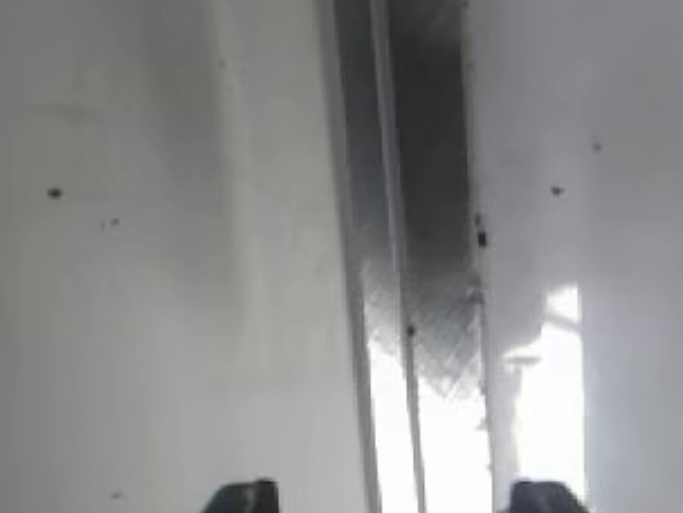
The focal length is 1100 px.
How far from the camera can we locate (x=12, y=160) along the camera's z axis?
147mm

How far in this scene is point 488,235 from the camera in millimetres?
146

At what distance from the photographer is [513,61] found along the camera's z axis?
140mm

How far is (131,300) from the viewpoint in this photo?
0.152m

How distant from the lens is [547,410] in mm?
153

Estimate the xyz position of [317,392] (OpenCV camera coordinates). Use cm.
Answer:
(-0.3, 1.9, 15.5)

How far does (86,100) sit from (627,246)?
0.241ft

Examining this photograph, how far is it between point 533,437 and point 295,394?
0.111ft

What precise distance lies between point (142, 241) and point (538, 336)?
0.055 m

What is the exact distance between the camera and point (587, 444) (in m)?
0.154

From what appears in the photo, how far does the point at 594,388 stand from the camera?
0.152m

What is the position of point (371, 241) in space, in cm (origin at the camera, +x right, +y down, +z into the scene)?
(0.4, -0.2, 14.6)

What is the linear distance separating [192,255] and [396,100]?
1.37 inches

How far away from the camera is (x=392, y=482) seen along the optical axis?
157 mm

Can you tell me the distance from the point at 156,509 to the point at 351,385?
0.035 meters

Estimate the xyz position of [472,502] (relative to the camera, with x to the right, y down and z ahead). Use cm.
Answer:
(1.9, 3.5, 15.7)

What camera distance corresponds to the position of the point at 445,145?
0.143 meters
